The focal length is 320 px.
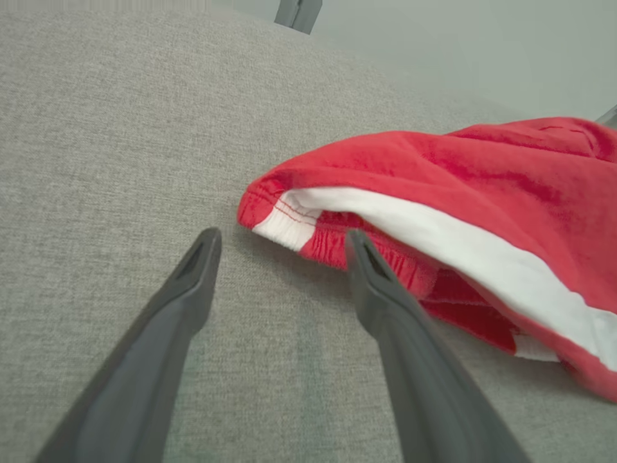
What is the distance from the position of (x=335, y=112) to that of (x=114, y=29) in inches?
6.44

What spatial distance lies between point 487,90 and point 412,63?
241 mm

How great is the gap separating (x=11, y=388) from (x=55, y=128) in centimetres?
11.2

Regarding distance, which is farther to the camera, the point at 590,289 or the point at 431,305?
the point at 590,289

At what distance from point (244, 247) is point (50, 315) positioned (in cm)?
7.8

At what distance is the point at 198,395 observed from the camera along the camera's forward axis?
4.28 inches

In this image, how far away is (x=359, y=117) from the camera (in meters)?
0.25

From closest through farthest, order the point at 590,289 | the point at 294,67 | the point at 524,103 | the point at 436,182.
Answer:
the point at 436,182 < the point at 590,289 < the point at 294,67 < the point at 524,103

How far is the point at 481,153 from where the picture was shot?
175 mm

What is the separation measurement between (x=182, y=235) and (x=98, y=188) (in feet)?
0.14

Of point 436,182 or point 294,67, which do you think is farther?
point 294,67

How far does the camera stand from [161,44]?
0.655ft

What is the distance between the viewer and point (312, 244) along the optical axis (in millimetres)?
126

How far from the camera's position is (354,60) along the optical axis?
323mm

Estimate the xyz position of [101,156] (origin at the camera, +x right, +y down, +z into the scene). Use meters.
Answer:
(-0.097, -0.035, 0.135)

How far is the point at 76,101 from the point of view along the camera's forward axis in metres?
0.14

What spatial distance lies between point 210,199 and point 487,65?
844mm

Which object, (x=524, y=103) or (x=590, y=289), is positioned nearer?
(x=590, y=289)

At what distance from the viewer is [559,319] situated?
5.32 inches

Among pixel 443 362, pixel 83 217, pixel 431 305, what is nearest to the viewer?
pixel 443 362

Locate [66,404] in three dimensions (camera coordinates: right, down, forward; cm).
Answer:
(-7.6, 5.5, 9.1)

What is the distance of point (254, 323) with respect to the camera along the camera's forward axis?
0.422ft

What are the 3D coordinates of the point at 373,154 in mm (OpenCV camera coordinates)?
(29, -35, 143)
